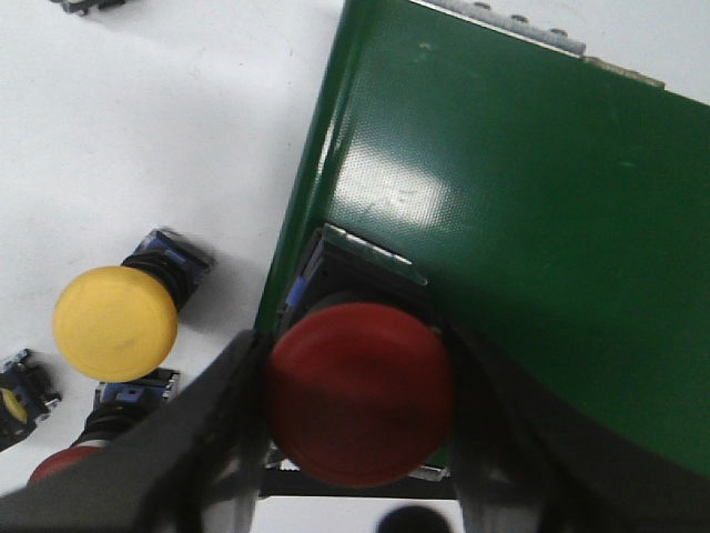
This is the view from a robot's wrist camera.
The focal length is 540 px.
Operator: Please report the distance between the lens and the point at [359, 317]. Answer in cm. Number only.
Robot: 11.1
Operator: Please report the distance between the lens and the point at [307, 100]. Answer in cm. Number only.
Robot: 24.2
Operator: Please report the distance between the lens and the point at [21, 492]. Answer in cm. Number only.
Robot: 6.1
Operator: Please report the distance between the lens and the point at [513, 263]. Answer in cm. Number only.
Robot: 19.1
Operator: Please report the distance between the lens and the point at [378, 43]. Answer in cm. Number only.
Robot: 17.3
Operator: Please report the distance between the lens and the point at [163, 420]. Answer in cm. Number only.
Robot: 8.1
